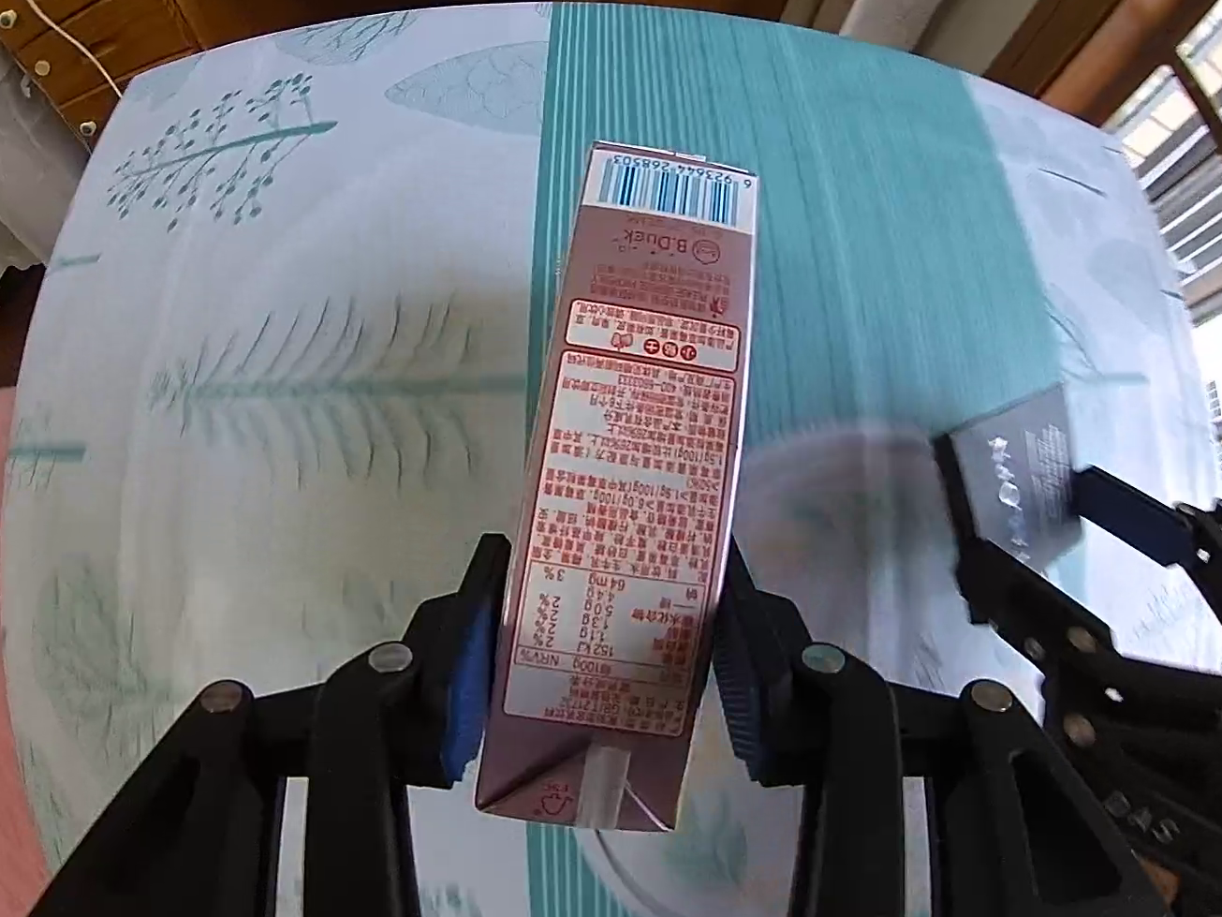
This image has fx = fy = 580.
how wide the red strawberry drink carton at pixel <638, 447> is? Something like 3.5 cm.
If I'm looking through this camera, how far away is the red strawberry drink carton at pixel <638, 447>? 9.5 cm.
